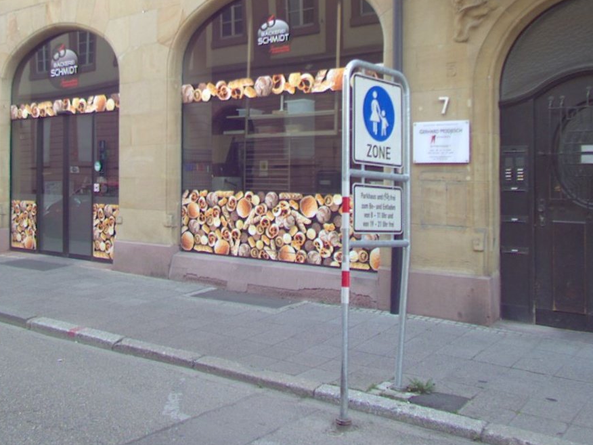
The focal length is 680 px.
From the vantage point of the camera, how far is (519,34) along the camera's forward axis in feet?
21.9

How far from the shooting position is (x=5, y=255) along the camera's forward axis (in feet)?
36.4

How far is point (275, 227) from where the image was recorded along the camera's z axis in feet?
27.0

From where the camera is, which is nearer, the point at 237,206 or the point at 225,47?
the point at 237,206

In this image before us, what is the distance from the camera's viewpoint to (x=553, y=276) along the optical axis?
681 centimetres

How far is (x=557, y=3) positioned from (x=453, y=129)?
143 cm

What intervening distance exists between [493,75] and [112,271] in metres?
5.65

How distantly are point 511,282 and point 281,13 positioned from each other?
16.5 feet

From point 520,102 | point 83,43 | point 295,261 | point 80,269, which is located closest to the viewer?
point 520,102

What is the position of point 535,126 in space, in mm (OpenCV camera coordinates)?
(2217, -900, 6773)

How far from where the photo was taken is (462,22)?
6687mm

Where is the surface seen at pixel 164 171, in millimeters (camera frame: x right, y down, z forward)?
(-1779, -658, 8903)

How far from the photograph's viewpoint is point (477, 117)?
6723 millimetres

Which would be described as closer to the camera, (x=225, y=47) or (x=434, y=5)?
(x=434, y=5)

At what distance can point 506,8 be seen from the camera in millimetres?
6474

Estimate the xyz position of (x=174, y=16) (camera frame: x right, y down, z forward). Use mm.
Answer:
(-1607, -2647, 8664)

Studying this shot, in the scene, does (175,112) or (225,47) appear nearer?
(175,112)

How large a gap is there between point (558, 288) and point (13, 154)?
869cm

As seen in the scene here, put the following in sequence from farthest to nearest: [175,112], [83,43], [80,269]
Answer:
[83,43] → [80,269] → [175,112]

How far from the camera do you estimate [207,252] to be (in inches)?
347

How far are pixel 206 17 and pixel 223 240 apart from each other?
283cm

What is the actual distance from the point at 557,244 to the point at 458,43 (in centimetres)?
203

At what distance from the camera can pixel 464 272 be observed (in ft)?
22.6
